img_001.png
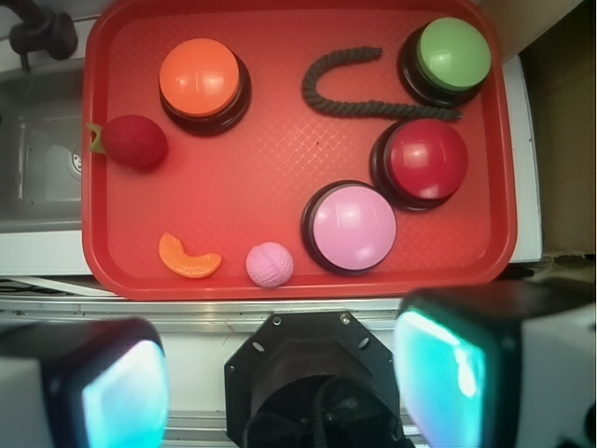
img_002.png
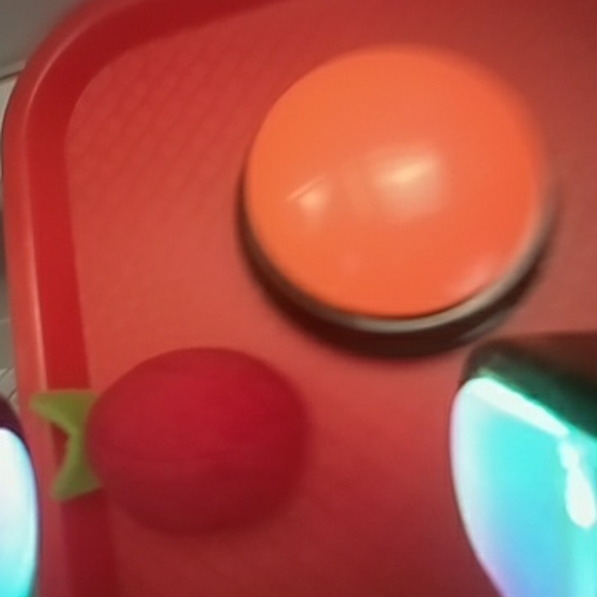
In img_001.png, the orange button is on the left.
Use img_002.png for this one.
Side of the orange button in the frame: right.
